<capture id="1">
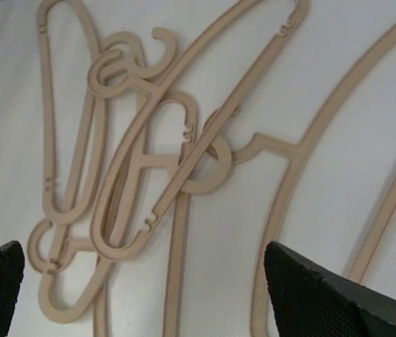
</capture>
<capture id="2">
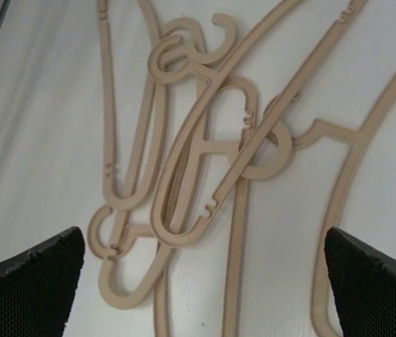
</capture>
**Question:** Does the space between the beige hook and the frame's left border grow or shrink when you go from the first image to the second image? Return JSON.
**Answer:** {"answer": "grow"}

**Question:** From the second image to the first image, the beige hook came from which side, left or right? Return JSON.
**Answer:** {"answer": "right"}

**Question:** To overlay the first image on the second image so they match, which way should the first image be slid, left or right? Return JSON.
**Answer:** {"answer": "right"}

